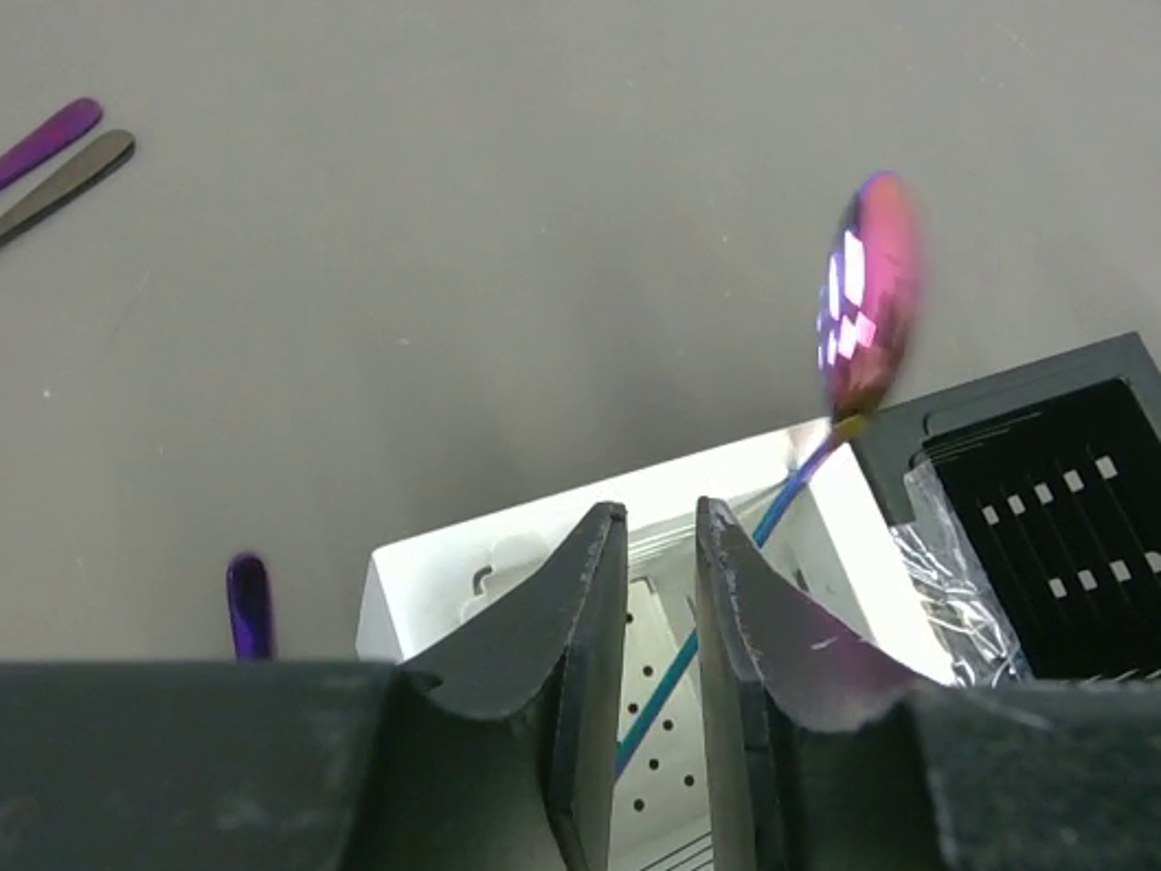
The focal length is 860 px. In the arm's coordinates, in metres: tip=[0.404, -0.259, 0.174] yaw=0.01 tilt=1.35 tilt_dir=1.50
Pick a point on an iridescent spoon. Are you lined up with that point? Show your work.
Iridescent spoon: pixel (872, 330)
Spot straight below the gripper: (510, 668)
Error right in the image ≈ 0.048 m
Error up in the image ≈ 0.048 m
Image right, in the arm's axes = (cos(yaw), sin(yaw)) = (cos(0.01), sin(0.01)) = (1.000, 0.010)
Image up, in the arm's axes = (-sin(yaw), cos(yaw)) = (-0.010, 1.000)
Move = error right × image right + error up × image up = 0.048 × (1.000, 0.010) + 0.048 × (-0.010, 1.000) = (0.048, 0.048) m
Target = tip + move = (0.404, -0.259) + (0.048, 0.048) = (0.452, -0.211) m
Distance to move = √(0.048² + 0.048²) = 0.068 m
Lined up (within 0.02 m)? 0.068 ≥ 0.02, so no
